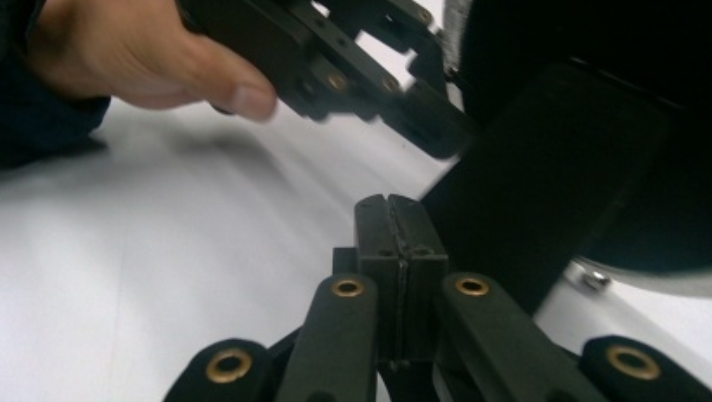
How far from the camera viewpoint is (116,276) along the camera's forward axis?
170 mm

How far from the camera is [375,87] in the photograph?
0.140 m

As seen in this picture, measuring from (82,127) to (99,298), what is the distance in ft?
0.346

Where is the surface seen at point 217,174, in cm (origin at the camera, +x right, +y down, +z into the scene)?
(-8.2, -1.6, 22.2)

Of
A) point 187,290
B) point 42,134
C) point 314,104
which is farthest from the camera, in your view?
point 42,134

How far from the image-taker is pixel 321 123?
265 millimetres

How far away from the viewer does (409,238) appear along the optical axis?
0.081 metres

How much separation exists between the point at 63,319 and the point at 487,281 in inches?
6.77

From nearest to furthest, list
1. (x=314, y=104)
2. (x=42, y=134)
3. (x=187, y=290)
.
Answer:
(x=314, y=104), (x=187, y=290), (x=42, y=134)

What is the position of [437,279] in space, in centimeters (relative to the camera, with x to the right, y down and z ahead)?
(1.7, 1.6, 7.7)

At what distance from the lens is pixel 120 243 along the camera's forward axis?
182 mm

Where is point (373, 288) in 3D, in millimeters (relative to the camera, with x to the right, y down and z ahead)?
(3, 16, 69)

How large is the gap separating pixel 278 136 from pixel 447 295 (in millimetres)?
206

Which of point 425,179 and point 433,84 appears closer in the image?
point 433,84

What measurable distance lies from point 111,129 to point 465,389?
266 millimetres

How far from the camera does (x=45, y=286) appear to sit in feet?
0.536

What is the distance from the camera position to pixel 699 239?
11.6cm

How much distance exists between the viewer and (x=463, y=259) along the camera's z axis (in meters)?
0.089

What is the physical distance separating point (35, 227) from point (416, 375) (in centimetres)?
20.1

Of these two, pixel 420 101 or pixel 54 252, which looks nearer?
pixel 420 101

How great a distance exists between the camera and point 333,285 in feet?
0.232

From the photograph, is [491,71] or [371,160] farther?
[371,160]
